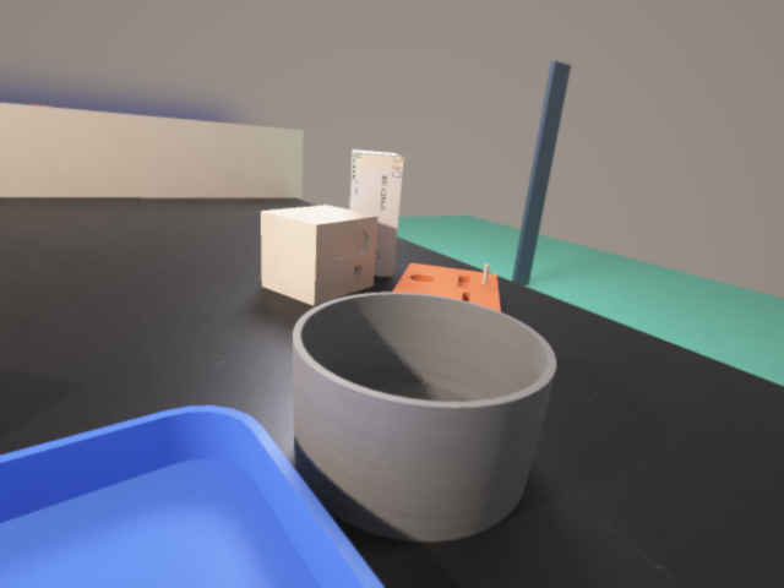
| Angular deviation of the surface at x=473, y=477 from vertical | 1 degree |
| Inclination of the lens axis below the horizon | 19 degrees |
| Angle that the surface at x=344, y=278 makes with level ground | 90 degrees |
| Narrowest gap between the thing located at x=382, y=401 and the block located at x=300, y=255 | 13.8 cm |
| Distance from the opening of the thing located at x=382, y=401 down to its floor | 5.6 cm |
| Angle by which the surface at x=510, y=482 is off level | 88 degrees |
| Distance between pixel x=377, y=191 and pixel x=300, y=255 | 12.0 cm |
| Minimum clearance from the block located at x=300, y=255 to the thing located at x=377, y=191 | 0.7 cm |
